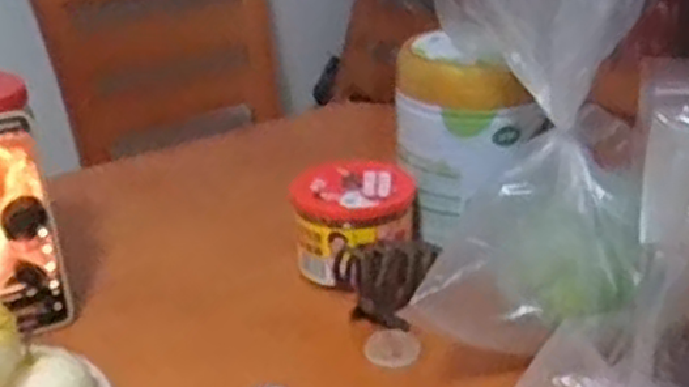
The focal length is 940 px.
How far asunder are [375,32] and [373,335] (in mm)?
1105

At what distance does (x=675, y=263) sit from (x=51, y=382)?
0.381 m

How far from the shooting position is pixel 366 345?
69.2 cm

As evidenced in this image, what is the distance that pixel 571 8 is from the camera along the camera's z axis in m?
0.583

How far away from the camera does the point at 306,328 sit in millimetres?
727

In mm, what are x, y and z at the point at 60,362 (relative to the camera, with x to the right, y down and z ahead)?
(-170, 102, 593)

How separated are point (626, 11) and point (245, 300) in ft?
1.238

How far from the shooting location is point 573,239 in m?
0.618

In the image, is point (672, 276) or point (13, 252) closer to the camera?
point (672, 276)

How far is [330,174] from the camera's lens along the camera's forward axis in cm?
80.5

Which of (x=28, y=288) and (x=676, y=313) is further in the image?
(x=28, y=288)

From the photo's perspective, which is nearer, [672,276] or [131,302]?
[672,276]

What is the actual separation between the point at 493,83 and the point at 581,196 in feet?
0.456

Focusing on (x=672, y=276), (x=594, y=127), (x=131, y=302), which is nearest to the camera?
(x=672, y=276)

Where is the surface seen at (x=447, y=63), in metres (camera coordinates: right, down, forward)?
(0.082, -0.103, 0.739)

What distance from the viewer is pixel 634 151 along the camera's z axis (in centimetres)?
62.8

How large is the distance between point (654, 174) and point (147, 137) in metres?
1.190

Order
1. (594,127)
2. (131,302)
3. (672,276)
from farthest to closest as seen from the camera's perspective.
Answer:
(131,302) → (594,127) → (672,276)

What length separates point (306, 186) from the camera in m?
0.784

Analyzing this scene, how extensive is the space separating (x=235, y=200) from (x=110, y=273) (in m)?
0.162

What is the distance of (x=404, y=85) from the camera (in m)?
0.766

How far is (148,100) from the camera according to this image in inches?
65.62

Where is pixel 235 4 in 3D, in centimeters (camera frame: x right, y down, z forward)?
(-18.2, -32.2, 161.2)
